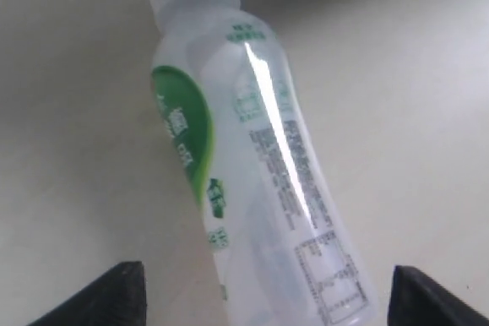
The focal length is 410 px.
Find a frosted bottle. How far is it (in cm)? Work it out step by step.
Pixel: (263, 194)
Opposite edges: (192, 188), (313, 150)
Size in the image = sqrt((313 - 192)**2 + (188 - 150)**2) = 127 px
Physical size ~ 5.3 cm
Distance from the camera = focal length * physical size / size in the image = 410 * 5.3 / 127 = 17.1 cm
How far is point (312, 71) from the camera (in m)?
0.237
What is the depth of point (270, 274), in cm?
15.5
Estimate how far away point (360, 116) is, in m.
0.237
